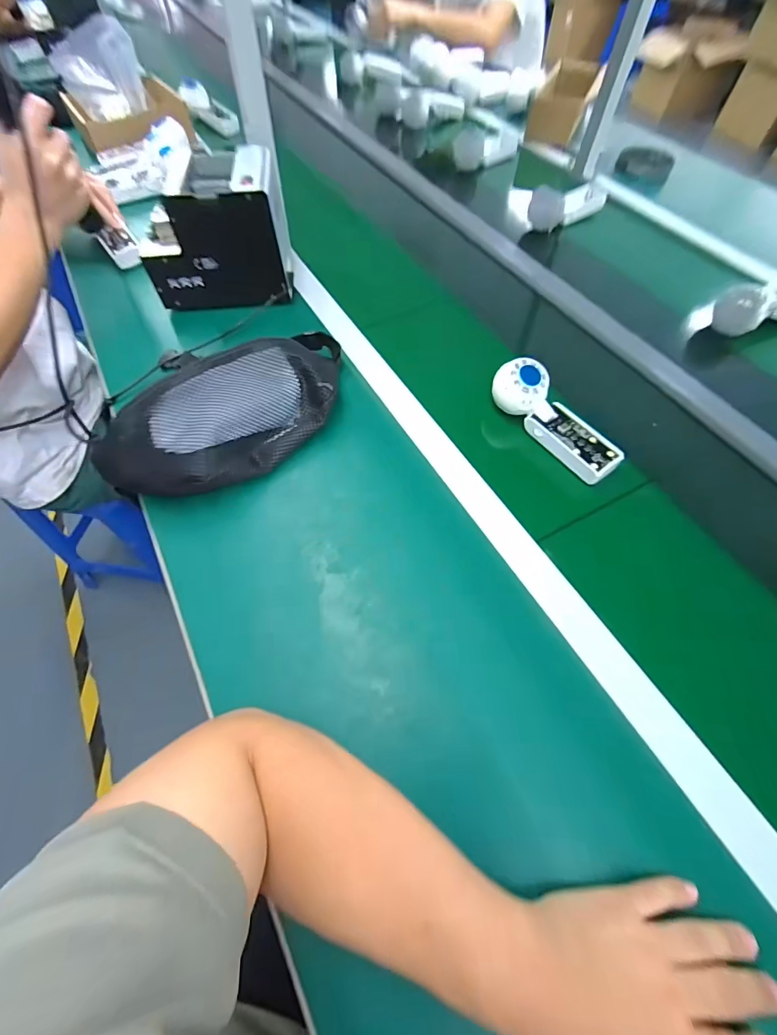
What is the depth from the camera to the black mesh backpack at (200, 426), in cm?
46.2
